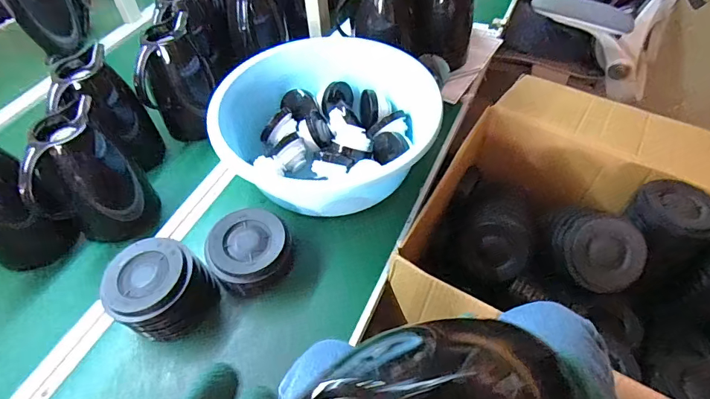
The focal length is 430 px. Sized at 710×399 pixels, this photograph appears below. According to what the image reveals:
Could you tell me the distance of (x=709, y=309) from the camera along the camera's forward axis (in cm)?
69.8

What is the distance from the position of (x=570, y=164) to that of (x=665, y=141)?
167mm

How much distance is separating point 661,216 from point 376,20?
2.031ft

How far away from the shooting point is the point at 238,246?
626 mm

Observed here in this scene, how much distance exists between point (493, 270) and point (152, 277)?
549 millimetres

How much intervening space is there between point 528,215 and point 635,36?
723 millimetres

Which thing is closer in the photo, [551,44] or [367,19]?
[367,19]

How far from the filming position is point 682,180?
759 millimetres

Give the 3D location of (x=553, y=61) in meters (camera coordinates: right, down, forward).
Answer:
(0.666, -0.463, 1.457)

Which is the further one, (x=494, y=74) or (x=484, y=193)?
(x=494, y=74)

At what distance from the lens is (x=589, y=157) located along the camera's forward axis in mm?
812

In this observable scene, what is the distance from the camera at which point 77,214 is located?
26.21 inches

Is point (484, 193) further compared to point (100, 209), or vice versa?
point (484, 193)

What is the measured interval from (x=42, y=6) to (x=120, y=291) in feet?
2.665

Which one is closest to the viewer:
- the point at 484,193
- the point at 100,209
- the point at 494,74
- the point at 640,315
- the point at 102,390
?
the point at 102,390

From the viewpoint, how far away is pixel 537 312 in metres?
0.469

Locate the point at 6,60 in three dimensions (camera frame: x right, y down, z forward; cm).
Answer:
(-109.8, -43.7, 136.7)

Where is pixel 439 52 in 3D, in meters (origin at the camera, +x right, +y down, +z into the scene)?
(0.179, -0.312, 0.922)

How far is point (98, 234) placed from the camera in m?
0.709

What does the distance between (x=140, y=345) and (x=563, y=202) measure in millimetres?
776

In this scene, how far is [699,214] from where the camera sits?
0.705m

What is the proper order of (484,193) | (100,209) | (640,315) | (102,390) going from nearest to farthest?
(102,390), (100,209), (640,315), (484,193)

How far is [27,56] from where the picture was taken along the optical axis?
56.50 inches
